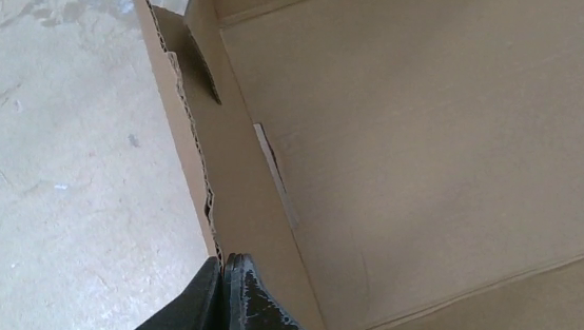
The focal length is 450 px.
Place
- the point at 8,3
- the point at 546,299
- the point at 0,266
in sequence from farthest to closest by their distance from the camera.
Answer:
the point at 8,3
the point at 0,266
the point at 546,299

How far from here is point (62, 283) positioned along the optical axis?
0.25 m

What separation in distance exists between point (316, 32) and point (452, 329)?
181mm

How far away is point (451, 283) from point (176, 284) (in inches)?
5.64

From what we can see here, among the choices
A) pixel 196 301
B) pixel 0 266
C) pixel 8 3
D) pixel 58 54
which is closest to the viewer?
pixel 196 301

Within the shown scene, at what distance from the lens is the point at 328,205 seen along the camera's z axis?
246 millimetres

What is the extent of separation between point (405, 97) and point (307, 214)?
8.6 centimetres

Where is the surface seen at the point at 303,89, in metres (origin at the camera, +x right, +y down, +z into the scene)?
(0.006, -0.044, 0.269)

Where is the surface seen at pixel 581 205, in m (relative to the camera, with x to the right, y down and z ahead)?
(0.143, 0.020, 0.235)

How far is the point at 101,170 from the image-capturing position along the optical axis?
0.27 meters

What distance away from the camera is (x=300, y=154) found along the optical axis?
0.26 m

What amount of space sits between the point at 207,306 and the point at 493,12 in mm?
248

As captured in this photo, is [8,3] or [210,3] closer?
[210,3]

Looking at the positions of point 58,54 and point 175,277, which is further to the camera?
point 58,54

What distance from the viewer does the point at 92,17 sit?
12.50 inches

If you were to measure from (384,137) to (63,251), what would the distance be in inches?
7.72

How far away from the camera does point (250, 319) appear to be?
0.09 metres

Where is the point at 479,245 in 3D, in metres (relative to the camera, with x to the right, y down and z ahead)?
(0.093, 0.040, 0.233)

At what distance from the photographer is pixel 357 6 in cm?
28.2

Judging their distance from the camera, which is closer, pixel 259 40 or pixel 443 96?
pixel 443 96

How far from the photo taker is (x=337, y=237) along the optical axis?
240mm

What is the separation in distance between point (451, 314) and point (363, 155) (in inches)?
3.63

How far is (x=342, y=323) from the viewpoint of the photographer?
0.741ft
